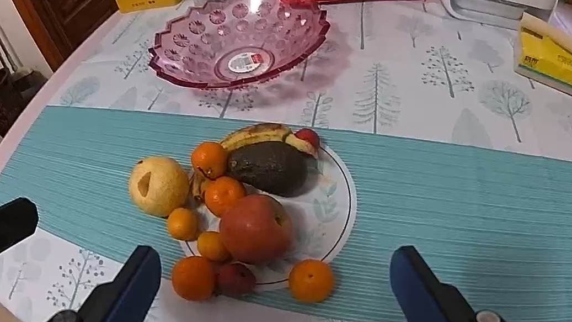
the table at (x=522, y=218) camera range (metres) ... 0.31
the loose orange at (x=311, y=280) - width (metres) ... 0.04
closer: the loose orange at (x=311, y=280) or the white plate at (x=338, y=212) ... loose orange
